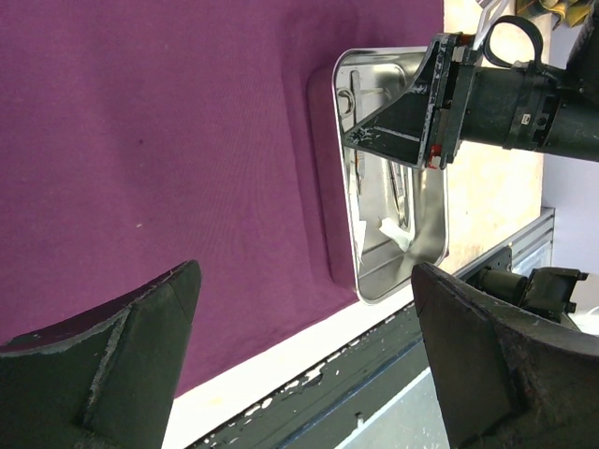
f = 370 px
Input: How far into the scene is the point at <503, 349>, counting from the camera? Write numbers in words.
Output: eight centimetres
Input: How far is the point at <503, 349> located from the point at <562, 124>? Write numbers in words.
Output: twenty-three centimetres
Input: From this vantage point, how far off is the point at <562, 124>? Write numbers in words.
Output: twenty-five centimetres
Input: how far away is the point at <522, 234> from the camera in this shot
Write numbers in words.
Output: sixty-nine centimetres
